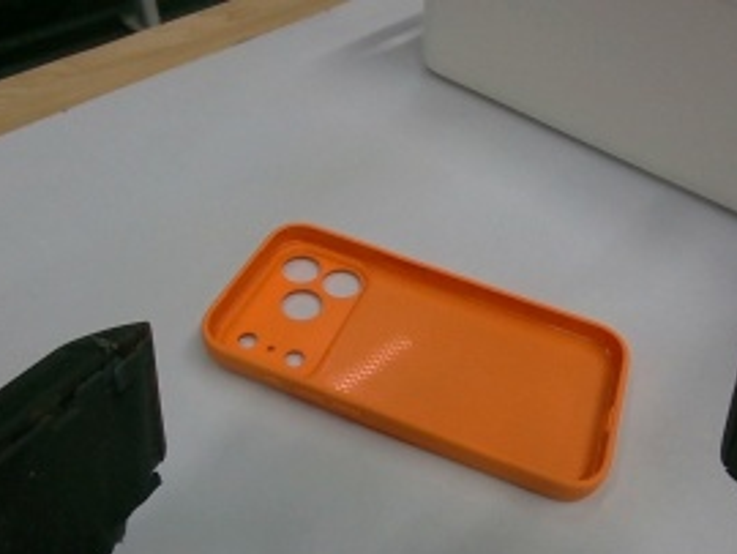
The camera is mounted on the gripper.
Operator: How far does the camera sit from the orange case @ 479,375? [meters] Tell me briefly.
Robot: The estimated depth of the orange case @ 479,375 from the camera is 0.226 m.
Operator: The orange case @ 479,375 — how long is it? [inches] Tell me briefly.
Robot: The actual length of the orange case @ 479,375 is close to 6.2 in.
